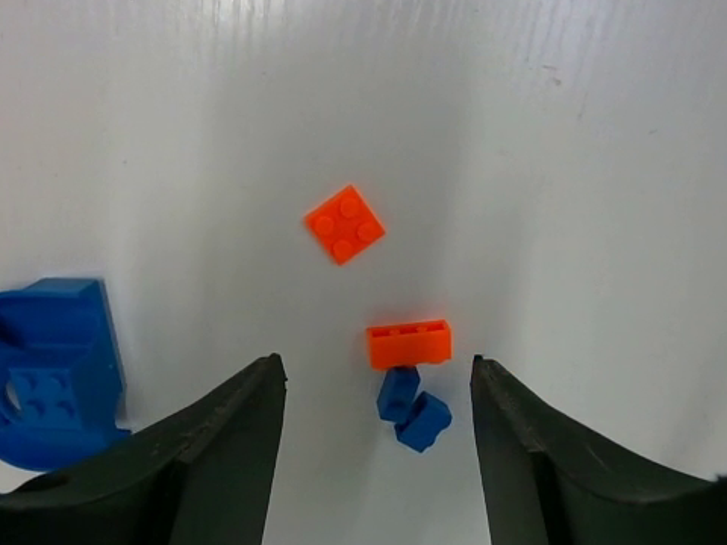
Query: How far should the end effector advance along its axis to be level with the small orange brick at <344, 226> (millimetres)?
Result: 35 mm
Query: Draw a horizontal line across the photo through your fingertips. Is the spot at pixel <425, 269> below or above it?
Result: above
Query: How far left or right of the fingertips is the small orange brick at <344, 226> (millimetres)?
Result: left by 8 mm
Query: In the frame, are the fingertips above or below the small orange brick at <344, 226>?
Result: below
